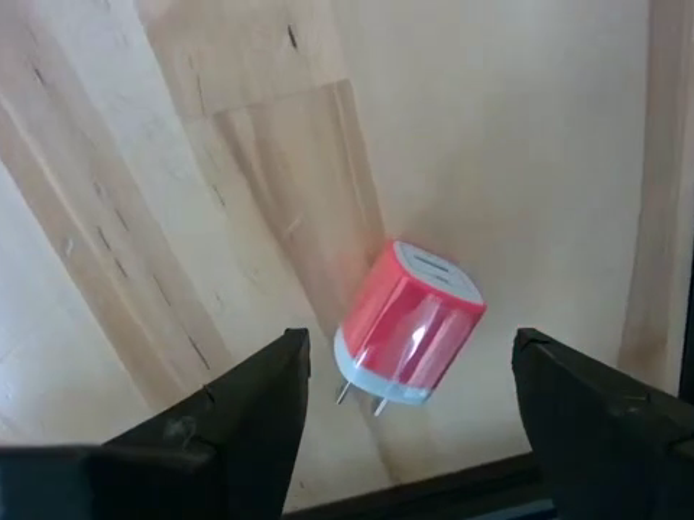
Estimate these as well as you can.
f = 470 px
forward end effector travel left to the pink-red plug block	0.5 inches
